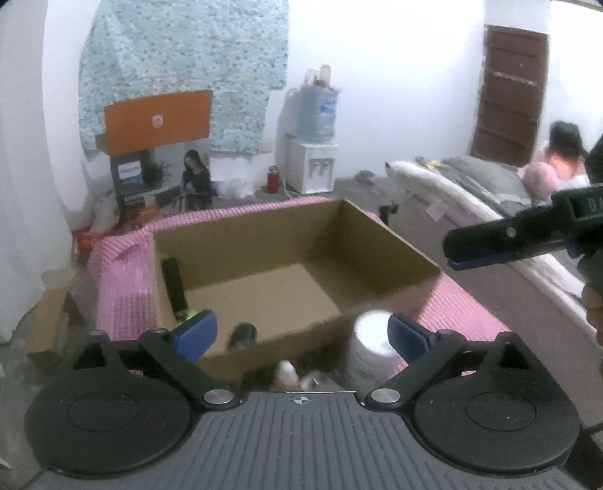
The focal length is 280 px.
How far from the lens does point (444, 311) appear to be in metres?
0.392

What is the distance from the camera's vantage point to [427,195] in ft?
2.478

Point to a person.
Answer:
[565,158]

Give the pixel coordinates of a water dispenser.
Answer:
(315, 151)

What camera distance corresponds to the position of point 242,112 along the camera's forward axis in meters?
1.599

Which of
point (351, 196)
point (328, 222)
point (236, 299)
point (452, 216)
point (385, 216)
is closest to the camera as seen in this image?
point (236, 299)

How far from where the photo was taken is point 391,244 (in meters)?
0.364

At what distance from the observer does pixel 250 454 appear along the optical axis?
1.69 inches

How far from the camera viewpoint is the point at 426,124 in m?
2.206

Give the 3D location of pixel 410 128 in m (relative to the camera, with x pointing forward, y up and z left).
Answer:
(2.155, 1.038, -0.922)

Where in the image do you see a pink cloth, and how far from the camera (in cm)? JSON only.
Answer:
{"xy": [121, 275], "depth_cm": 39.1}

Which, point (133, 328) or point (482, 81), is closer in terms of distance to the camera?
point (133, 328)

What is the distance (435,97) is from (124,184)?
2.495m

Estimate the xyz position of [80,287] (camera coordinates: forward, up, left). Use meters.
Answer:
(0.937, -0.166, 0.970)

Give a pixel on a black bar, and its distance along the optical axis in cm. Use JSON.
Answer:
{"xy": [174, 285], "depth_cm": 33.9}

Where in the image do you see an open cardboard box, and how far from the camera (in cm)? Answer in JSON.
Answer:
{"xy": [392, 245], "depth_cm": 36.2}

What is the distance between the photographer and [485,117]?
2322 millimetres

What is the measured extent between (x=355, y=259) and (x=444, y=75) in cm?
255.5

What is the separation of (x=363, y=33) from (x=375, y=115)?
0.666 m

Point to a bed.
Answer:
(471, 189)

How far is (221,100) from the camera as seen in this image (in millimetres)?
1495

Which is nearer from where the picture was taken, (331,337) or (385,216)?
(331,337)

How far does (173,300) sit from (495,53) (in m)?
3.426
